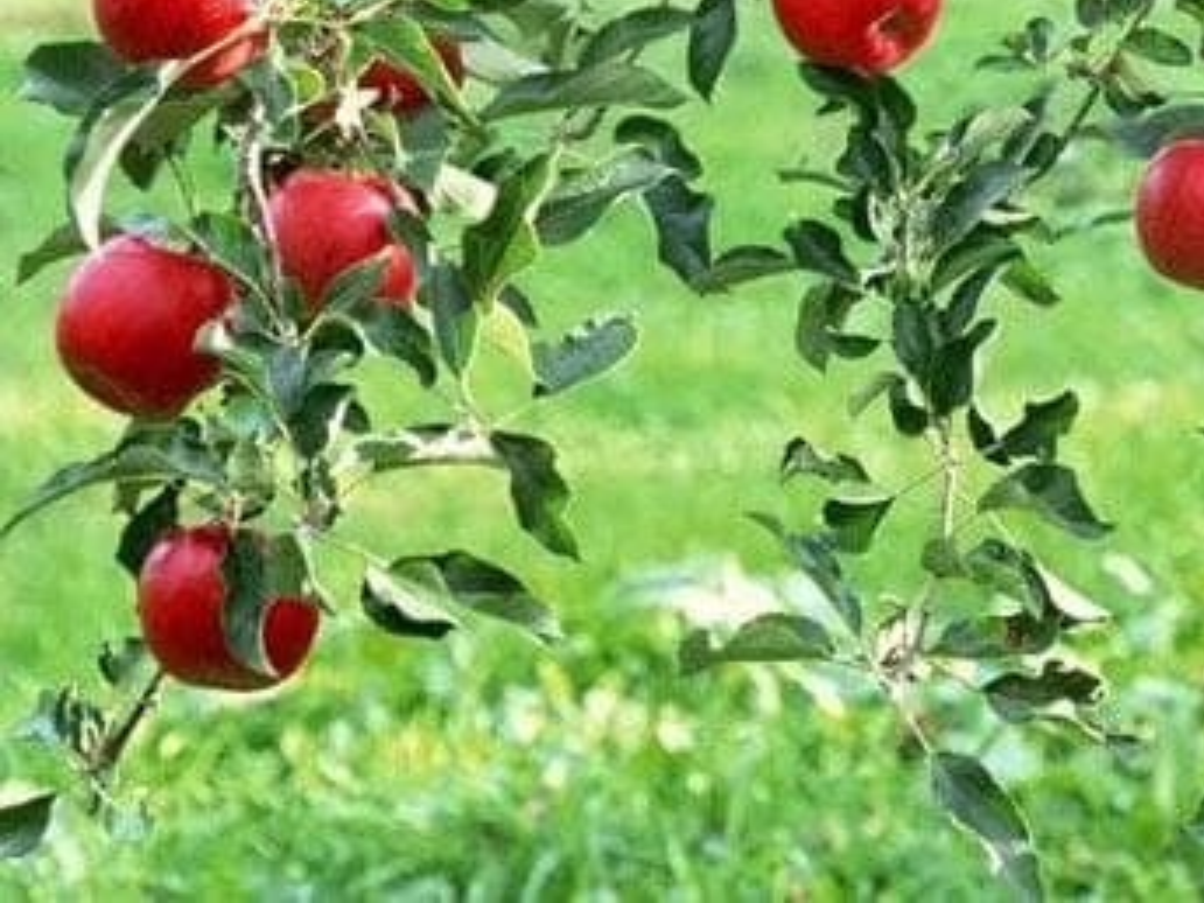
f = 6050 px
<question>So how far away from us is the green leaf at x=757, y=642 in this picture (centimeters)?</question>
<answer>265.7 cm</answer>
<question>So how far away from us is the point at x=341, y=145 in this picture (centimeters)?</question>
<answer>250.8 cm</answer>
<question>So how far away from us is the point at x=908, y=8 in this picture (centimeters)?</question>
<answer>256.3 cm</answer>
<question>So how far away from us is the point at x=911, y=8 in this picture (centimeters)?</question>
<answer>256.5 cm</answer>
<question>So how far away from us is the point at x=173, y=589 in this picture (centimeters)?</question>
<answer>254.5 cm</answer>
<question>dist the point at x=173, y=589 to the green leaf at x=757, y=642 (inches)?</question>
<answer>10.6 in</answer>
